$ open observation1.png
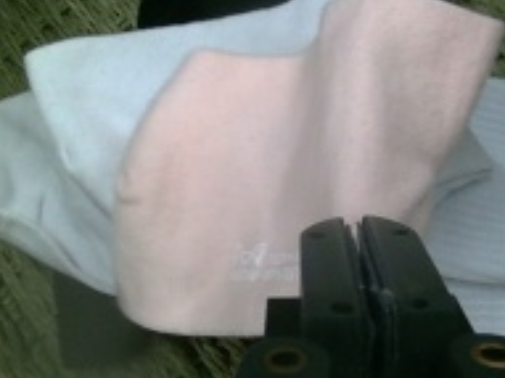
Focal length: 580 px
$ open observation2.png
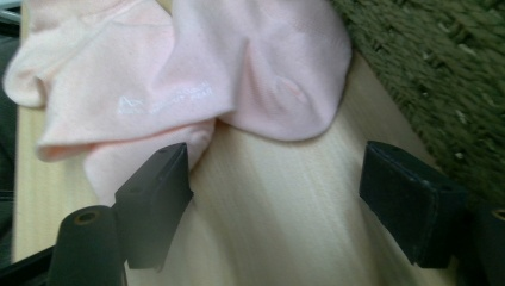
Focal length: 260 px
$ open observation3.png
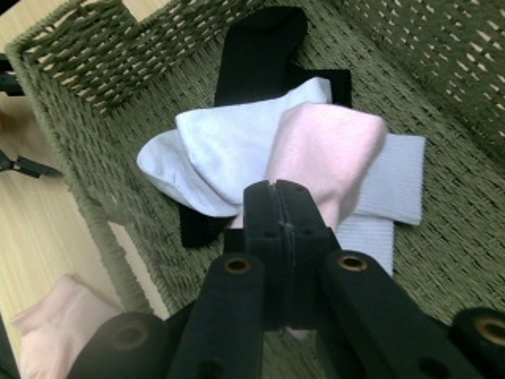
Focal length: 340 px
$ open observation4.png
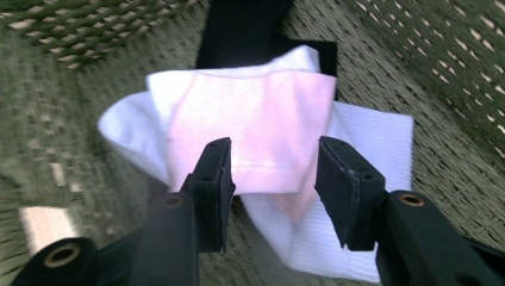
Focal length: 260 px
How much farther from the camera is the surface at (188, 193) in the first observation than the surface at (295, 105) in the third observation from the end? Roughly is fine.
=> 44 millimeters.
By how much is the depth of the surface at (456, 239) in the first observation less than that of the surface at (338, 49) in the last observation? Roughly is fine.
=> 52 millimeters.
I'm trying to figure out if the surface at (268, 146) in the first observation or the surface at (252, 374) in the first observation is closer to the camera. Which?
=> The surface at (252, 374) in the first observation.
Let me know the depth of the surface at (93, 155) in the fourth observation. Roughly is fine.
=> 189 millimeters.
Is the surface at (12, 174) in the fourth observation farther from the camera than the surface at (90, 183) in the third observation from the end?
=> Yes.
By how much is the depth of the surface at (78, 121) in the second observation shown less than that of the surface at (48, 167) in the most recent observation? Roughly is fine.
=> 33 millimeters.
